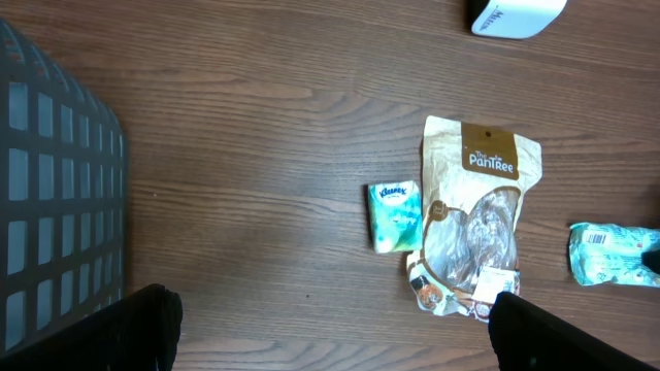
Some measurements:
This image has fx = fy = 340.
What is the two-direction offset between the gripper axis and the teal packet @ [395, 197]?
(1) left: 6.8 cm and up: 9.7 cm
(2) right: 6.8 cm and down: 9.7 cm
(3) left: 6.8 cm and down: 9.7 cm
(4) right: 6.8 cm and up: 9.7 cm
2
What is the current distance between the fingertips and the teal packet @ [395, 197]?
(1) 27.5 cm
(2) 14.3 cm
1
